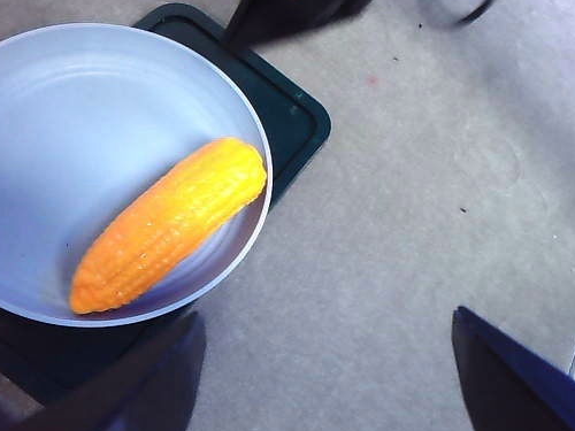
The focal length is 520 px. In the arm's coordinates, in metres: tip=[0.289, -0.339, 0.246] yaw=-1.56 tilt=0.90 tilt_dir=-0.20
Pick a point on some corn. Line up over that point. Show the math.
Corn: pixel (211, 185)
Where the gripper would land: (239, 427)
Gap right in the picture ≈ -0.033 m
Gap up in the picture ≈ 0.119 m
Picture right, in the arm's axes = (cos(yaw), sin(yaw)) = (cos(-1.56), sin(-1.56)) = (0.011, -1.000)
Picture up, in the arm's axes = (-sin(yaw), cos(yaw)) = (1.000, 0.011)
Move = gap right × picture right + gap up × picture up = -0.033 × (0.011, -1.000) + 0.119 × (1.000, 0.011) = (0.119, 0.034) m
New position = tip + move = (0.289, -0.339) + (0.119, 0.034) = (0.408, -0.305) m
Length of the move = √(0.119² + 0.034²) = 0.124 m
Lined up before moving (within 0.02 m)? 0.124 ≥ 0.02, so no
